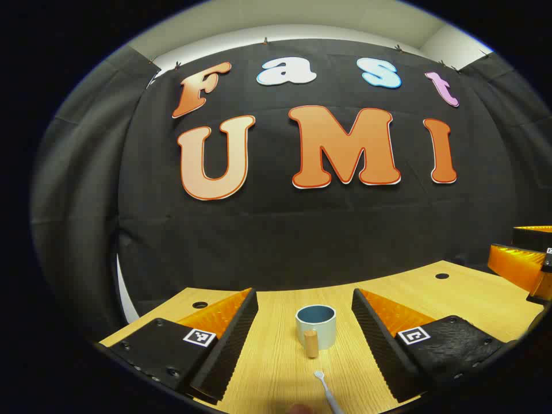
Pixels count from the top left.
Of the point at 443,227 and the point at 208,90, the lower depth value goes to the point at 443,227.
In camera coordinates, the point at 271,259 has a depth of 64cm.
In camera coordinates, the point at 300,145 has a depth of 61cm.
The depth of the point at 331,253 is 61cm.
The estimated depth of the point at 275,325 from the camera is 43cm.
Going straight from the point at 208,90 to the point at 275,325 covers 107cm.
